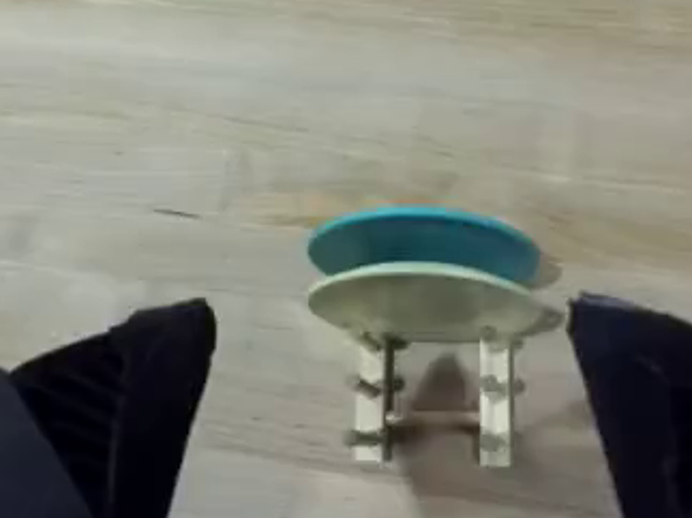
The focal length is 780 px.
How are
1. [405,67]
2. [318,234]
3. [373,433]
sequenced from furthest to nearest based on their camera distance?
[405,67], [373,433], [318,234]

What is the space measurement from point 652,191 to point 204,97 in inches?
11.04

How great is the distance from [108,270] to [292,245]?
119mm

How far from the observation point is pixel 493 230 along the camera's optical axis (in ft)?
1.11

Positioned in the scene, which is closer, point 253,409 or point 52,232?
point 253,409

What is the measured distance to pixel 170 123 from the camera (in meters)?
0.51

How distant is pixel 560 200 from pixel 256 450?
0.23 meters

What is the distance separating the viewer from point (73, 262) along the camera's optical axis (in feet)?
1.65

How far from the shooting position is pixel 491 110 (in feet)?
1.52

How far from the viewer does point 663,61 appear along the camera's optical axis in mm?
448

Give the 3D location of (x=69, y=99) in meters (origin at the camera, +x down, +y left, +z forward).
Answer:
(-0.106, 0.182, 0.529)

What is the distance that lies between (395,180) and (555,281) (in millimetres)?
111

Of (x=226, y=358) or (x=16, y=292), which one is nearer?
(x=226, y=358)

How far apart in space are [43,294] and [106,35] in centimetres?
17.7

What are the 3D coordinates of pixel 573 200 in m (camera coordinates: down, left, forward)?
(-0.034, -0.130, 0.441)

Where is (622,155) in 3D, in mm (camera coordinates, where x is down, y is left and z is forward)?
(-60, -158, 441)

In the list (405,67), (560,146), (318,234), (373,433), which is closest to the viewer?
(318,234)

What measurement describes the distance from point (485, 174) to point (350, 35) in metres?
0.13

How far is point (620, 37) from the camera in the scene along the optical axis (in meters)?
0.46

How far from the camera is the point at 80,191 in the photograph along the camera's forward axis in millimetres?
511

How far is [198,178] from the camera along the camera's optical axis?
49.5cm

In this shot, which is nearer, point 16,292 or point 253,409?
point 253,409

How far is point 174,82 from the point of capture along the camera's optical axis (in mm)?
514
